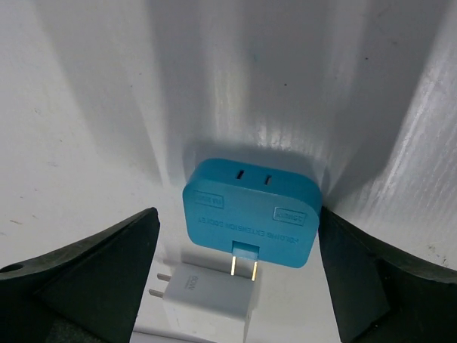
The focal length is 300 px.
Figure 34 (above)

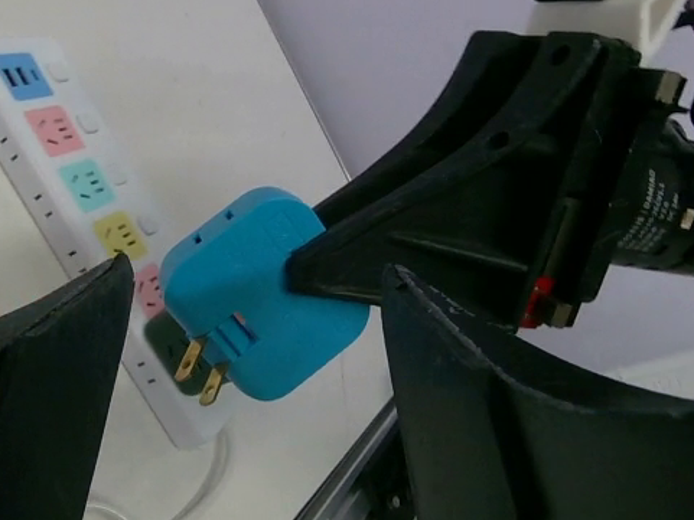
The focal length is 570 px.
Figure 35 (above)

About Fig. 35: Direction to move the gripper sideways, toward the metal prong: left.
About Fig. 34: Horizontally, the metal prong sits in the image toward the left.
